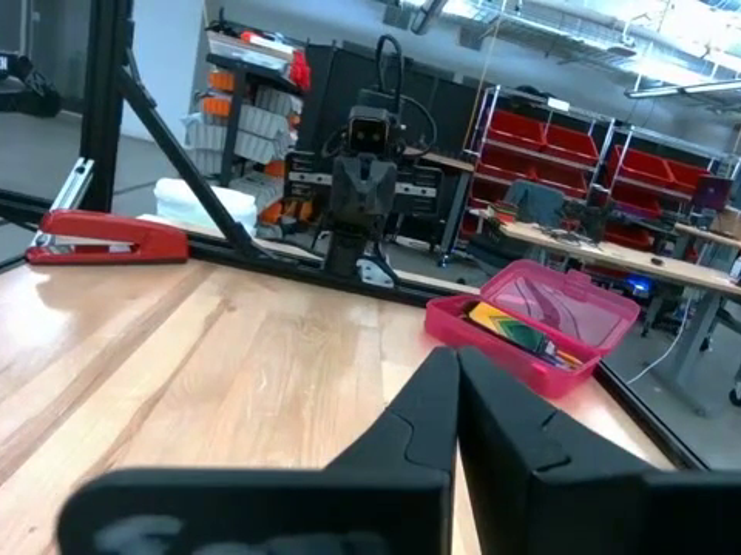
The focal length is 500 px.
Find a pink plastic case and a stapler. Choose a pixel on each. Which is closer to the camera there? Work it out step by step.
Pink plastic case: pixel (584, 315), depth ≈ 76.8 cm
Stapler: pixel (84, 238), depth ≈ 60.2 cm
Comparison: 60.2 < 76.8
Closer to the camera: stapler
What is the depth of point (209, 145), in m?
2.664
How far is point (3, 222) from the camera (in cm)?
67.1
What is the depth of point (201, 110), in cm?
264.9
